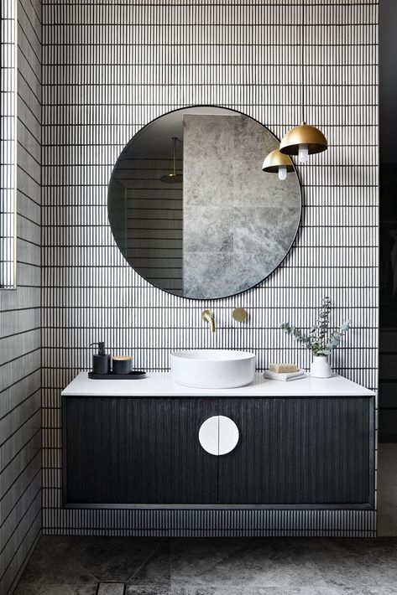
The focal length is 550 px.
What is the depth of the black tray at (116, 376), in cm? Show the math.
Endpoints: (88, 376), (146, 374)
Real span ≈ 26.1 cm
Apparent span = √((146 - 88)² + (376 - 374)²) = 58 px
Distance = focal length × real span / apparent span = 550 × 26.1 / 58 = 247.5 cm
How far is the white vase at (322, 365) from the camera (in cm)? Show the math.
Endpoints: (321, 355), (321, 378)
Real span ≈ 10.6 cm
Apparent span = 378 - 355 = 23 px
Distance = focal length × real span / apparent span = 550 × 10.6 / 23 = 253.5 cm
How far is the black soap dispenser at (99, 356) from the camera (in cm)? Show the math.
Endpoints: (99, 341), (101, 375)
Real span ≈ 15.3 cm
Apparent span = √((101 - 99)² + (375 - 341)²) = 34 px
Distance = focal length × real span / apparent span = 550 × 15.3 / 34 = 247.5 cm
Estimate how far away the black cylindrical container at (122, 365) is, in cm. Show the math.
Endpoints: (111, 365), (132, 365)
Real span ≈ 9.4 cm
Apparent span = 132 - 111 = 21 px
Distance = focal length × real span / apparent span = 550 × 9.4 / 21 = 246.2 cm
